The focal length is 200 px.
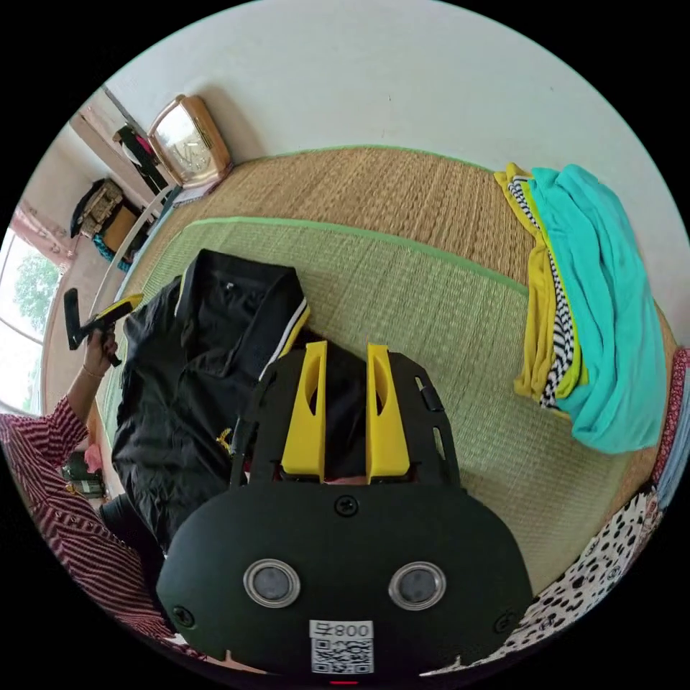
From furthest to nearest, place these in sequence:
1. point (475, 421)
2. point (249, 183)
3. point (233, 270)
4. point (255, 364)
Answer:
point (249, 183)
point (233, 270)
point (255, 364)
point (475, 421)

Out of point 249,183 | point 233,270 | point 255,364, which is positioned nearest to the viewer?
point 255,364

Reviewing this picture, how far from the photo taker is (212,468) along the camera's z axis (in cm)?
19.6

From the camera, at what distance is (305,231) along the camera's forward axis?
0.827ft

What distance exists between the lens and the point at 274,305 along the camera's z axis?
0.204 metres

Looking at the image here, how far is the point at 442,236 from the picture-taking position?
8.14 inches

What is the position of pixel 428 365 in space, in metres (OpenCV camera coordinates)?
(0.077, 0.014, 0.180)

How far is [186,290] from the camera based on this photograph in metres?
0.272

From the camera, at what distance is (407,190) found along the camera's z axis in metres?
0.232

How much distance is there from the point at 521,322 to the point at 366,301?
0.567 feet

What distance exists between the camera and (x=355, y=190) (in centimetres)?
25.5

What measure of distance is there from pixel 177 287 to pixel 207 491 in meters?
0.355

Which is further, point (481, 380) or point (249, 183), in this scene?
point (249, 183)

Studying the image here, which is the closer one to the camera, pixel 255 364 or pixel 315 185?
pixel 255 364

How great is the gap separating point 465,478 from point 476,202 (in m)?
0.346

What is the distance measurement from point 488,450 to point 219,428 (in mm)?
293

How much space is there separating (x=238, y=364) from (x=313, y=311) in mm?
106

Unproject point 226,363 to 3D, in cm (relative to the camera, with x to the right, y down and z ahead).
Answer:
(-14.7, 1.5, 21.7)

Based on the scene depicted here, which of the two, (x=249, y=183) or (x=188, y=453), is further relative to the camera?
(x=249, y=183)

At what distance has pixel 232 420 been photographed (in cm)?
20.1

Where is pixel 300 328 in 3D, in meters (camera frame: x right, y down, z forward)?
(-0.047, -0.022, 0.199)

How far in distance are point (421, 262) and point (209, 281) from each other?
306 mm

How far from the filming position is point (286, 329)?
19.7 cm
